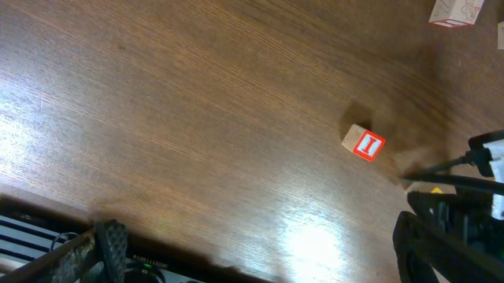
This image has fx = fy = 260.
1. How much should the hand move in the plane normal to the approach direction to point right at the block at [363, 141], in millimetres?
128 mm to the right, then 57 mm down
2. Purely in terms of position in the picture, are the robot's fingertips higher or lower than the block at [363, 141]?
lower
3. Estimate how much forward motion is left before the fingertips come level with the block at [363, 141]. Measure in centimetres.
19.3 cm
